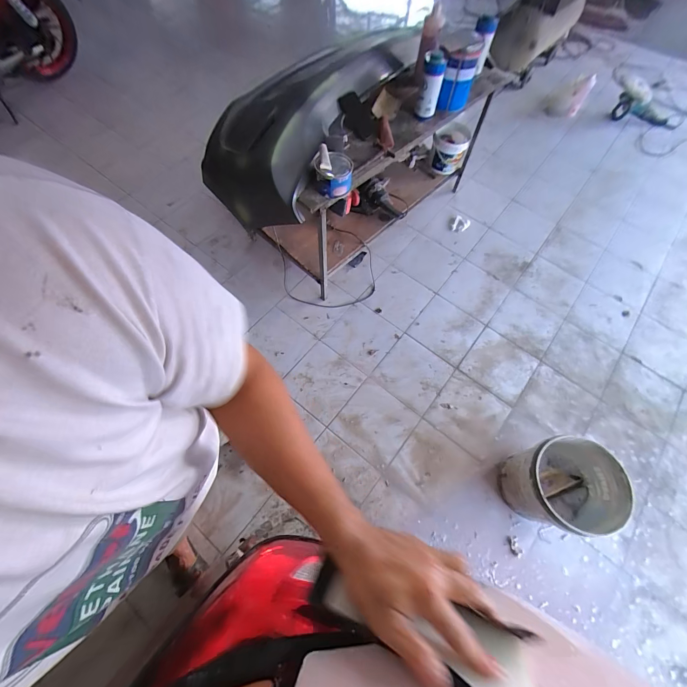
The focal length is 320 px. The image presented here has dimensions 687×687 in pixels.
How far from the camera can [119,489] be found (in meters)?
0.22

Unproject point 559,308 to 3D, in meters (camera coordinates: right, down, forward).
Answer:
(1.114, -0.179, 1.655)

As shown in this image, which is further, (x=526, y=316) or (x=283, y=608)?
(x=526, y=316)

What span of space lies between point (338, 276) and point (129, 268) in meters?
1.62

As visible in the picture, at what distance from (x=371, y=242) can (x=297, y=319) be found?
566 mm

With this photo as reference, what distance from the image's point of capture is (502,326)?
1.61m

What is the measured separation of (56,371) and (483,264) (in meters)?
1.92

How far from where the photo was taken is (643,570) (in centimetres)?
119.9

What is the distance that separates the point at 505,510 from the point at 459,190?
5.824ft

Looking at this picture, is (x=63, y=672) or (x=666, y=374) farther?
(x=666, y=374)

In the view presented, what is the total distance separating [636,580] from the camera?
1.17m

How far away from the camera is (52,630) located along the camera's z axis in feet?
0.76

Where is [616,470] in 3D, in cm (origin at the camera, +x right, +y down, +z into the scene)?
(91.5, 42.7, 107.4)

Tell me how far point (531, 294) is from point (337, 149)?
4.047 ft

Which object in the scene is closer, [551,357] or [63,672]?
[63,672]

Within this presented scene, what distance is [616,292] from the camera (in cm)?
173.9

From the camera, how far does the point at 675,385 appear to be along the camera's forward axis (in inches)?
58.68

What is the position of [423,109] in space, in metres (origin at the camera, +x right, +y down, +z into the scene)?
(0.341, -0.992, 1.360)

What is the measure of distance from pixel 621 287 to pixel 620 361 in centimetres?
48.3

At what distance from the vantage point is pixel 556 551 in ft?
3.95

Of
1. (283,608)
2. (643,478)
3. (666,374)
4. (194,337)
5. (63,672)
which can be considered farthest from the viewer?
(666,374)

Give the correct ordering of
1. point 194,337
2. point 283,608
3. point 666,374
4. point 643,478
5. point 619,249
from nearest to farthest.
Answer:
point 194,337 → point 283,608 → point 643,478 → point 666,374 → point 619,249

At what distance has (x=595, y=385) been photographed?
1.48m
